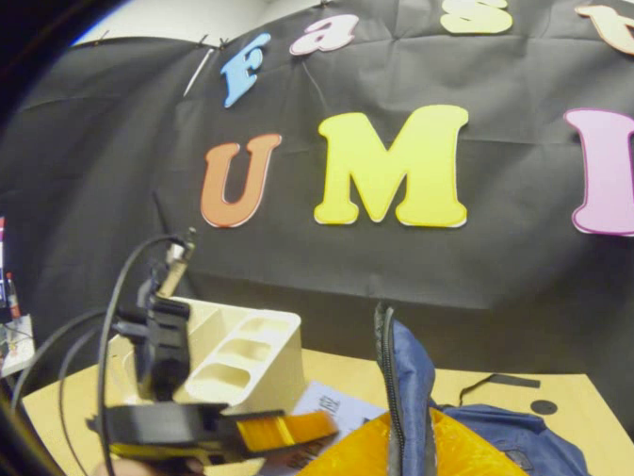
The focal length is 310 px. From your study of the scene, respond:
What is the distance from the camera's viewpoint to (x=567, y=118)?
0.44 m

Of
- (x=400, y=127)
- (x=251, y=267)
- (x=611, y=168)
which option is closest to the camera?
(x=611, y=168)

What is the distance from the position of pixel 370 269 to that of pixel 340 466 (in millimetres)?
593

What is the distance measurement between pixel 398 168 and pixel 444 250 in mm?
226

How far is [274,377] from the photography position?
392 mm

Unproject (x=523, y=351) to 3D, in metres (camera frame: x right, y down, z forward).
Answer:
(0.418, 0.254, 0.491)

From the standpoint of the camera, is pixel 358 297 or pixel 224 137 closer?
pixel 358 297

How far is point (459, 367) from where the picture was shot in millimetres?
568

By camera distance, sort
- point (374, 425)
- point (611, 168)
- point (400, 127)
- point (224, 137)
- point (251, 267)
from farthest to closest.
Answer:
1. point (224, 137)
2. point (251, 267)
3. point (400, 127)
4. point (611, 168)
5. point (374, 425)

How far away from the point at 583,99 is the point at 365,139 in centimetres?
50.9

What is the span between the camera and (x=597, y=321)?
0.40 meters

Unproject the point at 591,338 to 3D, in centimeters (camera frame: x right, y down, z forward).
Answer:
(54.2, 20.7, 40.8)

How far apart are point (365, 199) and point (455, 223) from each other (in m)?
0.21

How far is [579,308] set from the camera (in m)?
0.42

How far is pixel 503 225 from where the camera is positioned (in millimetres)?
510

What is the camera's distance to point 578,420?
0.981ft

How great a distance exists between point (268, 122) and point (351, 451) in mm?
940

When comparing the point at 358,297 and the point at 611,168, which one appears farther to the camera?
the point at 358,297

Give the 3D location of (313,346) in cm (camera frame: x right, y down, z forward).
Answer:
(-1.8, 30.7, 75.0)

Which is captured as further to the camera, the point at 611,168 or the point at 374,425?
the point at 611,168

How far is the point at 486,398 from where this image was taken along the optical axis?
0.45m

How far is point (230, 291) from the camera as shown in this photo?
87.8cm

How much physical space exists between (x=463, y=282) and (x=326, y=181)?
0.41 metres
